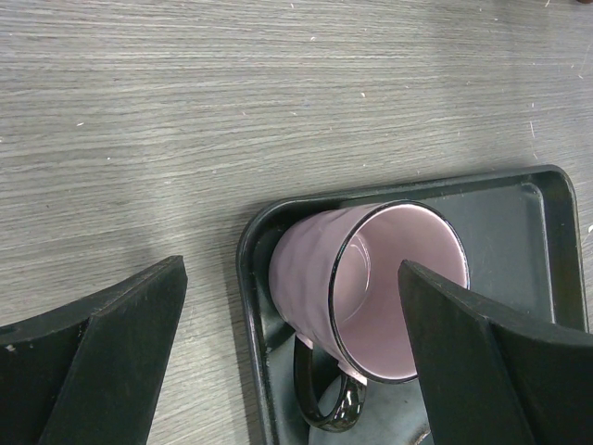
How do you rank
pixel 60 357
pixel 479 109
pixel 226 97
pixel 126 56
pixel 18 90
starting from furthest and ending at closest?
pixel 479 109, pixel 226 97, pixel 126 56, pixel 18 90, pixel 60 357

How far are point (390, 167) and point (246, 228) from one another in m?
0.134

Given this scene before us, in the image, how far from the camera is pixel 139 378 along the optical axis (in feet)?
0.347

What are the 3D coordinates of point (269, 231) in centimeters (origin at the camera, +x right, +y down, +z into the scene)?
(-1.8, 0.4, 23.5)

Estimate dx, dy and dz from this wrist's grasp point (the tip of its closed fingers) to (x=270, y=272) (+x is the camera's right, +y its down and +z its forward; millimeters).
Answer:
(-14, 13, 76)

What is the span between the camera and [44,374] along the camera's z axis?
0.066m

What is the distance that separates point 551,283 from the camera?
368mm

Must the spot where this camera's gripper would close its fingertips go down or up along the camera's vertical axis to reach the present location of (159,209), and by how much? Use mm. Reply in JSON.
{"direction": "up", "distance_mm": 25}

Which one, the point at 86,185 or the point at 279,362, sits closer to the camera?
the point at 86,185

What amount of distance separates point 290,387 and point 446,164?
0.711 feet

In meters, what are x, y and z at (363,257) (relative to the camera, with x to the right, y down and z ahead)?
(0.048, 0.023, 0.260)

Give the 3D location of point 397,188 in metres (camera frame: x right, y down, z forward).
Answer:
(0.071, -0.026, 0.258)

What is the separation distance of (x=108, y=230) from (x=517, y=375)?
0.195 metres

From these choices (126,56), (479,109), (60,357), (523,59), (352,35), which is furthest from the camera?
(523,59)

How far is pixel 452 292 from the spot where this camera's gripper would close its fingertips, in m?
0.065

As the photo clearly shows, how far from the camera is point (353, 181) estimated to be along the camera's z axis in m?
0.266

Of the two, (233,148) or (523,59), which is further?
(523,59)

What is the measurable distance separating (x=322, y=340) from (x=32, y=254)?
152 millimetres

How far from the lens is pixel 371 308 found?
9.74 inches

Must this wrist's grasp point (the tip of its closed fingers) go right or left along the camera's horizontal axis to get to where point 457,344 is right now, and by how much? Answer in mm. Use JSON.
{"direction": "right", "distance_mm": 45}

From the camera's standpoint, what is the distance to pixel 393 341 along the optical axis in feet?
0.681

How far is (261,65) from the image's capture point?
0.774 feet

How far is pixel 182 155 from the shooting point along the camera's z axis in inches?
8.42

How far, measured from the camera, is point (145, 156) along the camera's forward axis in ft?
0.673

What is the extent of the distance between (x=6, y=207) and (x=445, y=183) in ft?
0.895

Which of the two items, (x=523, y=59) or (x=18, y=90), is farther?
(x=523, y=59)

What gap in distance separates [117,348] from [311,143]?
7.49 inches
